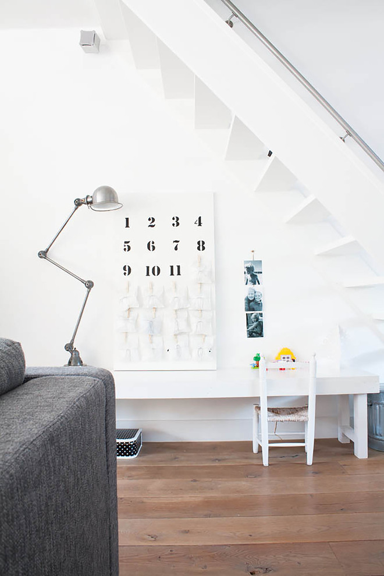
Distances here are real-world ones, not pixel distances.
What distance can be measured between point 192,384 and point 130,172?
1.55m

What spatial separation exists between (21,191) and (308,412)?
245 cm

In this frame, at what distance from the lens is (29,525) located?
0.70 m

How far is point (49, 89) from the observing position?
10.6 ft

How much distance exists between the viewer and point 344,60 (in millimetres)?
3113

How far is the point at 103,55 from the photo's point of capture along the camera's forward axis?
3221 mm

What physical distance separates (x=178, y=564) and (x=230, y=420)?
4.98 ft

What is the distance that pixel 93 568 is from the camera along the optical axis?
107 cm

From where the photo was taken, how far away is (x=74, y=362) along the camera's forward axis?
9.61 ft

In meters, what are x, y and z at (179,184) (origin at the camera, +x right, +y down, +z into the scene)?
(-0.09, -0.73, 3.19)

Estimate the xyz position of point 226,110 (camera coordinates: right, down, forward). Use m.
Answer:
(0.20, -1.07, 2.70)

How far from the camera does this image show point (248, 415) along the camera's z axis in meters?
3.17

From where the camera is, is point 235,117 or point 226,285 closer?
point 235,117

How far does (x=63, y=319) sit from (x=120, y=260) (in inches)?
23.0

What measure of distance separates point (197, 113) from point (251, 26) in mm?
551

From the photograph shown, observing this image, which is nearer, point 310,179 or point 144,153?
point 310,179

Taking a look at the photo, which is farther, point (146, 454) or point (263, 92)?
point (146, 454)

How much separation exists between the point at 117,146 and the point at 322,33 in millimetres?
1615

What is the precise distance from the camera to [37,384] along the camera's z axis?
1.17 m

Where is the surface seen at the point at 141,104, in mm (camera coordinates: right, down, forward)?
(-359, -1310, 3211)

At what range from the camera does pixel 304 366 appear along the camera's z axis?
3.04 meters

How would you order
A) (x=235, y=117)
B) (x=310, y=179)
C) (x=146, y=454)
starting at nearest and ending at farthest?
(x=310, y=179)
(x=235, y=117)
(x=146, y=454)

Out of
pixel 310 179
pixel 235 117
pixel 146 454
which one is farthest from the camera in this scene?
pixel 146 454
